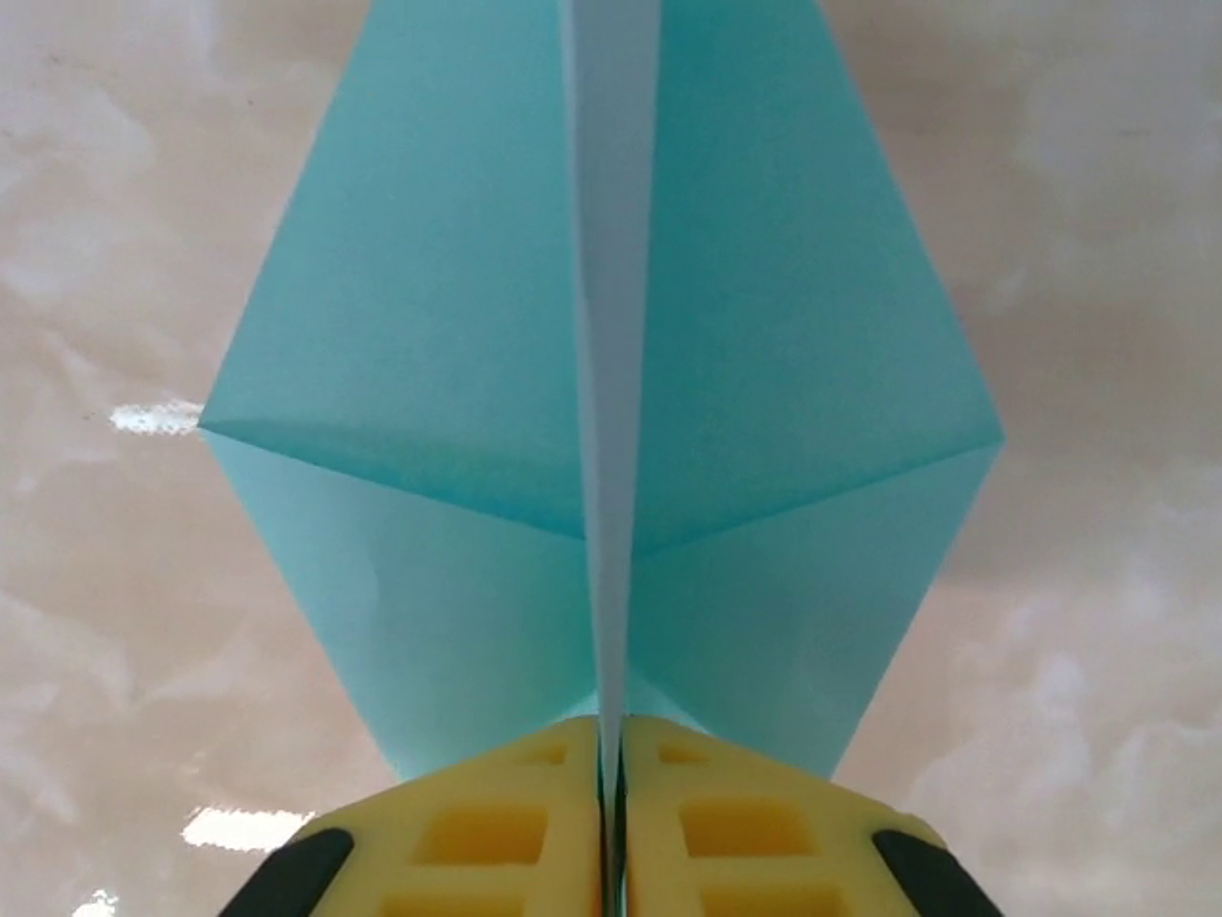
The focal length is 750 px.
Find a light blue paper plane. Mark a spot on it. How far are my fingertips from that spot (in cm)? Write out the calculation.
Where the fingertips would meet: pixel (616, 750), depth: about 9.3 cm
Light blue paper plane: pixel (646, 386), depth: about 8.7 cm
Ahead = object depth - fingertip depth = 8.7 - 9.3 = -0.6 cm
Right of the fingertips: about 0.3 cm
Down from the fingertips: about -4.4 cm
Distance = sqrt(ahead^2 + right^2 + down^2) = sqrt((-0.6)^2 + 0.3^2 + (-4.4)^2) = 4.5 cm
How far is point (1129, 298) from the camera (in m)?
0.11
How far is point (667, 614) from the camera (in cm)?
9.2
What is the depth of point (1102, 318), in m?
0.11
